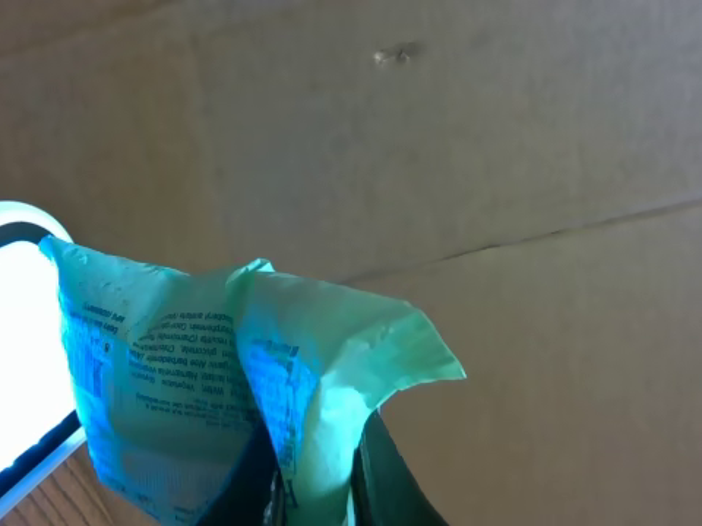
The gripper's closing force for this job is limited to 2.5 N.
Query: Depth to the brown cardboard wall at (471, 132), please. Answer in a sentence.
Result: The depth at the brown cardboard wall at (471, 132) is 8.6 inches.
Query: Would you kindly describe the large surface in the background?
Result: The background is a plain brown surface that looks like cardboard, with a crease running across it.
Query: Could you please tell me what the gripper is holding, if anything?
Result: The gripper is holding a crumpled, pale green and blue plastic packet with printed text on it.
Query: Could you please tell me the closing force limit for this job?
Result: The closing force limit for this job is 2.5 N.
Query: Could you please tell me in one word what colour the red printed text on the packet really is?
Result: Black
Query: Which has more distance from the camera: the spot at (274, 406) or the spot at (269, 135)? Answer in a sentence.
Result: Of the two, the spot at (269, 135) and the spot at (274, 406), the farther is the spot at (269, 135).
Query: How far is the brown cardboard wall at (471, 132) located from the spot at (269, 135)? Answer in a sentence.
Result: The straight-line distance between the brown cardboard wall at (471, 132) and the spot at (269, 135) is 3.6 inches.
